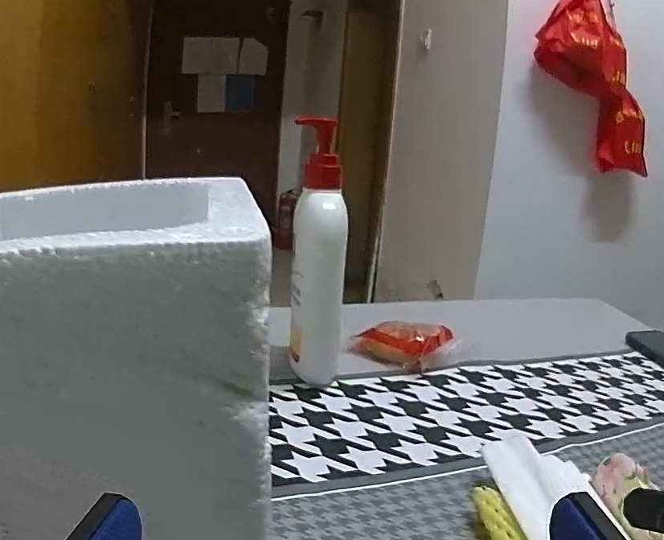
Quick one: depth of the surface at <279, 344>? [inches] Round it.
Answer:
18in
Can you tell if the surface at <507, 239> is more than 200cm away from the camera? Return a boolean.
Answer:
false
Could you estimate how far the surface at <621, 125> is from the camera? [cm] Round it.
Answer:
135cm
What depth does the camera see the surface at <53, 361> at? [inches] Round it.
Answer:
5in
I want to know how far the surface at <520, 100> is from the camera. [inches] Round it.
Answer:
53in
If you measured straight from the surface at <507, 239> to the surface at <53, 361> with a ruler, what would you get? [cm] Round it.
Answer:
148cm
